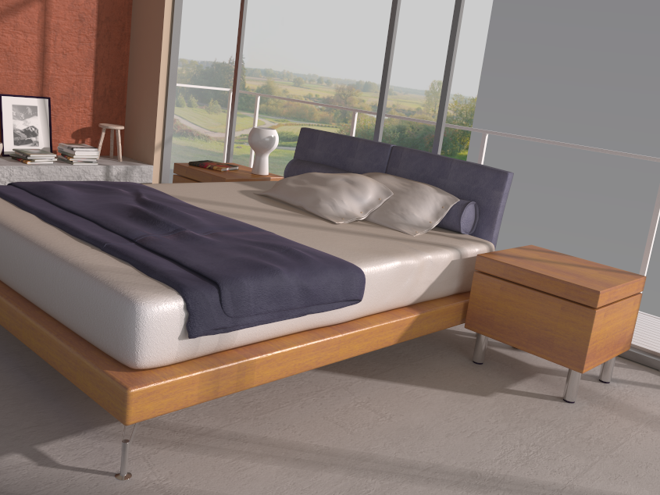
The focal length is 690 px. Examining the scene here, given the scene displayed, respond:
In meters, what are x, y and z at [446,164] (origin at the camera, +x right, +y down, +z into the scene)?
(0.69, -0.49, 4.08)

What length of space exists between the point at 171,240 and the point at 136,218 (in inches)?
13.1

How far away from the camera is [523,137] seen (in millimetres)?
5008

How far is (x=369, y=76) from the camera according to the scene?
23.5m

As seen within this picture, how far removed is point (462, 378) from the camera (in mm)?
3342

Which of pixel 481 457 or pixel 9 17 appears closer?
pixel 481 457

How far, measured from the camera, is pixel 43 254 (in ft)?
8.55

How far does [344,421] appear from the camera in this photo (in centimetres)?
278

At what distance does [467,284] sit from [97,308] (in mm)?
1974

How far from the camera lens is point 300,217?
3739mm

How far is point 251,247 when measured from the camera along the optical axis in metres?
2.83

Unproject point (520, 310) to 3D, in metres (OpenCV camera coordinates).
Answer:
(0.90, 0.30, 3.28)

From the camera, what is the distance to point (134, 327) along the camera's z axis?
2.22m

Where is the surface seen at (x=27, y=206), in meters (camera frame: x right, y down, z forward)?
(-1.37, -0.19, 3.13)

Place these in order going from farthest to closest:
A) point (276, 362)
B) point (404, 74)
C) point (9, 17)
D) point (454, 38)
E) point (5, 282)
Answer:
point (404, 74)
point (9, 17)
point (454, 38)
point (5, 282)
point (276, 362)

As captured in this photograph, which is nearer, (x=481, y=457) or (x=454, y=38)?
(x=481, y=457)

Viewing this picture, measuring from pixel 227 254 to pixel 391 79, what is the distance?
71.6ft

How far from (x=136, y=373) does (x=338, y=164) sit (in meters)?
2.65

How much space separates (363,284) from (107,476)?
4.03 ft

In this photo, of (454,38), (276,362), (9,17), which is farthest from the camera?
(9,17)

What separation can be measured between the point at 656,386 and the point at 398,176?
1792 mm

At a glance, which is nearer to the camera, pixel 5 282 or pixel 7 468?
pixel 7 468

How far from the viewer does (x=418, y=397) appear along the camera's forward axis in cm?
308
